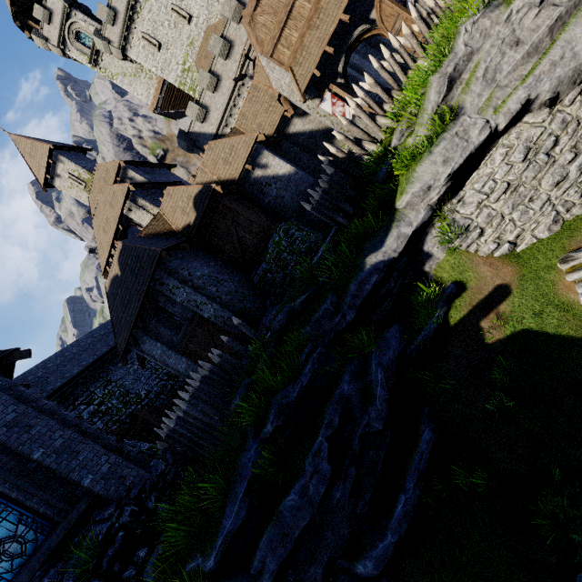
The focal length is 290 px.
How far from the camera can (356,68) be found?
79.6 ft

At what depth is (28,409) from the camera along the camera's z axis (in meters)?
8.51

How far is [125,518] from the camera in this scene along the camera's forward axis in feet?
24.6

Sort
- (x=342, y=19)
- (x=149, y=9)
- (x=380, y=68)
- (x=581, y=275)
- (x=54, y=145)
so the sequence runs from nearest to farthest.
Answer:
(x=581, y=275)
(x=380, y=68)
(x=342, y=19)
(x=54, y=145)
(x=149, y=9)

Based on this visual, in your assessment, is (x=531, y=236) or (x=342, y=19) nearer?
(x=531, y=236)

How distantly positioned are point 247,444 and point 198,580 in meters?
2.62

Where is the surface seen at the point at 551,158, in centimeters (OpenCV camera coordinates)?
(681, -346, 760)

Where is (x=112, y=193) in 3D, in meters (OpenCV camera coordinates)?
(-12.08, -6.61, 19.67)

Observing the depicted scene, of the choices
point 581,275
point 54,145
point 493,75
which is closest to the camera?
point 581,275

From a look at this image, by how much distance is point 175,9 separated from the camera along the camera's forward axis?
103ft

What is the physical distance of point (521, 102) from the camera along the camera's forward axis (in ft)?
24.0

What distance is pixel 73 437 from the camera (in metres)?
8.51

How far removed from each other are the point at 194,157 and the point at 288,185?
64.4 metres

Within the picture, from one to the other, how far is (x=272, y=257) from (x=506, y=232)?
9.82 metres

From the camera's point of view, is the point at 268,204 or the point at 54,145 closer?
the point at 268,204

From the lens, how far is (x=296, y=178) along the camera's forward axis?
1692 centimetres

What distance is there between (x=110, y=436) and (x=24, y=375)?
17480 millimetres

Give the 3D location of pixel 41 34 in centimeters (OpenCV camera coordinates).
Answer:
(-3118, -3208, 3634)

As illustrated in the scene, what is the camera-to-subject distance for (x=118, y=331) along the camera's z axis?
15594 millimetres

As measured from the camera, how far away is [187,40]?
1273 inches

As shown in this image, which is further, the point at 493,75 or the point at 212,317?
the point at 212,317

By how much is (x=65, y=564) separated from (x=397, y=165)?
13248 millimetres

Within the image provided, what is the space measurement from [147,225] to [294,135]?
10.8 metres
